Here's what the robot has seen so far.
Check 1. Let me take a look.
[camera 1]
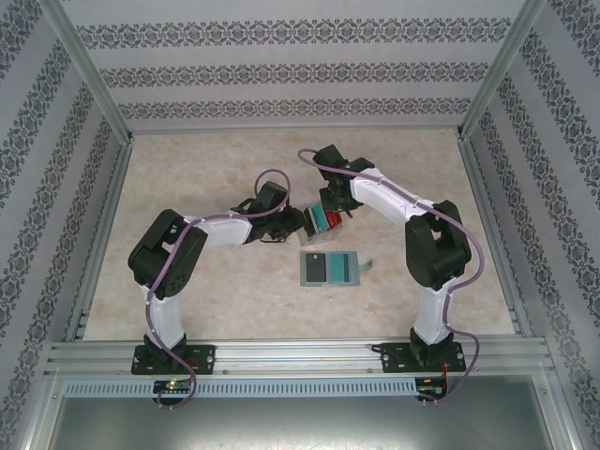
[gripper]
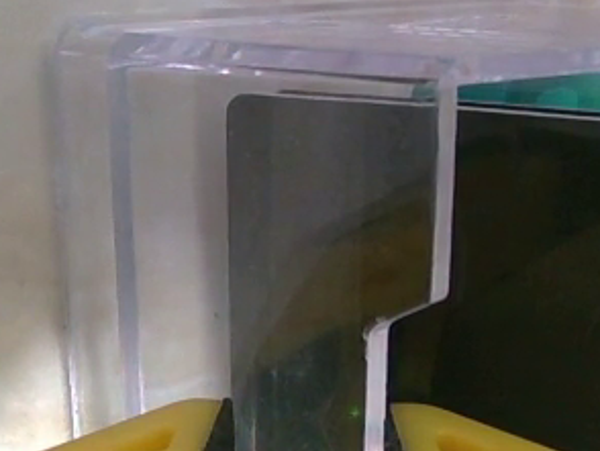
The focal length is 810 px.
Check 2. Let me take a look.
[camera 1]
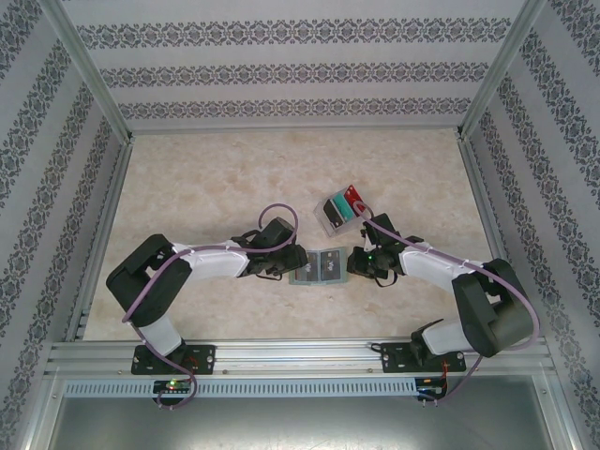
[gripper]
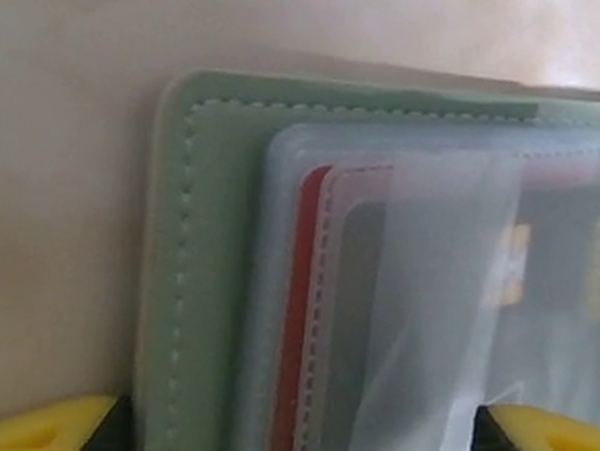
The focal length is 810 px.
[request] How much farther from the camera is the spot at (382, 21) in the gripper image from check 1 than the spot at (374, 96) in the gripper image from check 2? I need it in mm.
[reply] 28
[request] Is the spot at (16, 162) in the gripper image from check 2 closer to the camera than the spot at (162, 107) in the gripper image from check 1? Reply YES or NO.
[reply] YES
